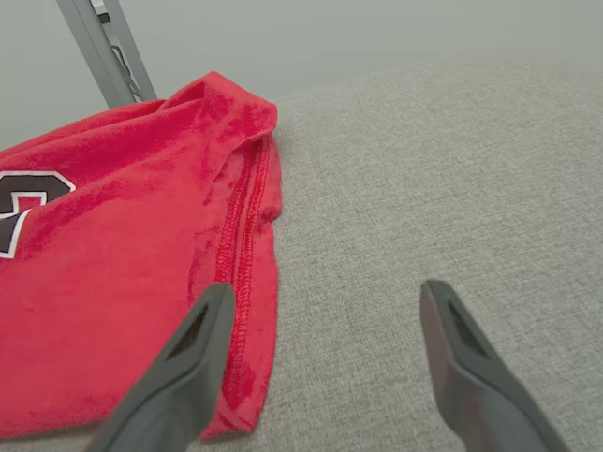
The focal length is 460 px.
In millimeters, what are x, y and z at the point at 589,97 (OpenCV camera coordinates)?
(190, -85, 297)

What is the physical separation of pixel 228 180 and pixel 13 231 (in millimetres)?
111

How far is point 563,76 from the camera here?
1.086 ft

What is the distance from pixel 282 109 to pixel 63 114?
40.2 cm

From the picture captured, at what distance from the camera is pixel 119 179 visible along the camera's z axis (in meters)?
0.271

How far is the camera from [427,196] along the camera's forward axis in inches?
9.07

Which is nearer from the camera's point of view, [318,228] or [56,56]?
[318,228]

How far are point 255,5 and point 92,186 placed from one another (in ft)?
1.378

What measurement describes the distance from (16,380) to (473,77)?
343 mm

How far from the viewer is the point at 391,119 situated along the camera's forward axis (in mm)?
308

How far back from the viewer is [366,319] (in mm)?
176

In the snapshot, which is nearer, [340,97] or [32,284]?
[32,284]

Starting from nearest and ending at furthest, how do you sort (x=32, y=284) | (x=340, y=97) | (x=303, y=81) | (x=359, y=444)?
1. (x=359, y=444)
2. (x=32, y=284)
3. (x=340, y=97)
4. (x=303, y=81)

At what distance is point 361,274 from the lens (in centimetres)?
19.4

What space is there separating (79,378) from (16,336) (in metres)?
0.046

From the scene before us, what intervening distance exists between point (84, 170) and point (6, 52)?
1.289ft

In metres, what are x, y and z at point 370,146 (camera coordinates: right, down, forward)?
(0.041, -0.048, 0.282)

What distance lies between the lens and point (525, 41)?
26.34 inches

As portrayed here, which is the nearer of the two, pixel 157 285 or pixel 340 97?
pixel 157 285

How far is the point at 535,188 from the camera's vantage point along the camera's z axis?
8.78 inches

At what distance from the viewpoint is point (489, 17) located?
0.639 metres

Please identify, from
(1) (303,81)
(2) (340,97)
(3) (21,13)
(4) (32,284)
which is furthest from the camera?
(1) (303,81)

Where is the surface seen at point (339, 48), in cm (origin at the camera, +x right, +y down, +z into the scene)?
(5.1, -24.7, 63.8)
